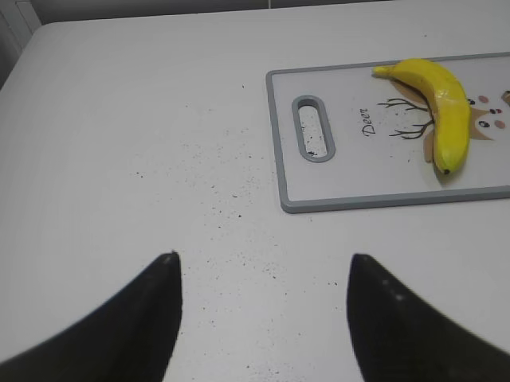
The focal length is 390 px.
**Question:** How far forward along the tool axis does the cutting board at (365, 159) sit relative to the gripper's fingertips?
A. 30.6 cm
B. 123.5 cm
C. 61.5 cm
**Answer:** A. 30.6 cm

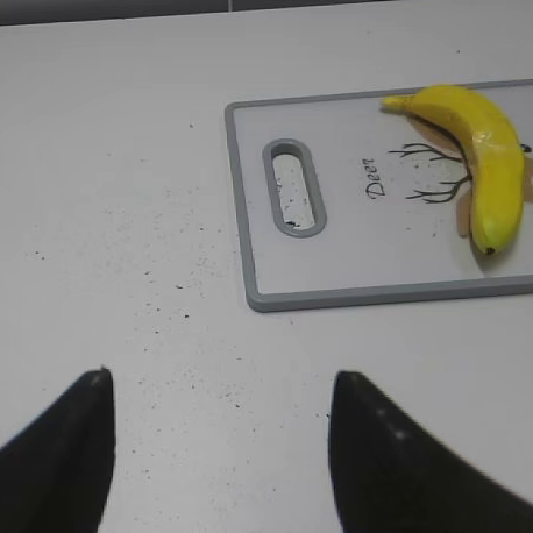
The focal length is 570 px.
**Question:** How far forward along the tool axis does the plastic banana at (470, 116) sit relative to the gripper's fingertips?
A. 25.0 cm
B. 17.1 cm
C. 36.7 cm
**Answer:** C. 36.7 cm

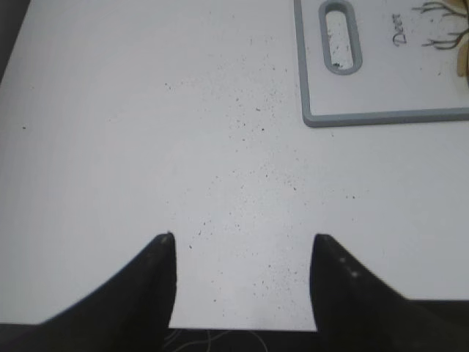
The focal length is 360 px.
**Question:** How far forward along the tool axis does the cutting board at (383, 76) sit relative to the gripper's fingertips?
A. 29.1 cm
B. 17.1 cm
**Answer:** A. 29.1 cm

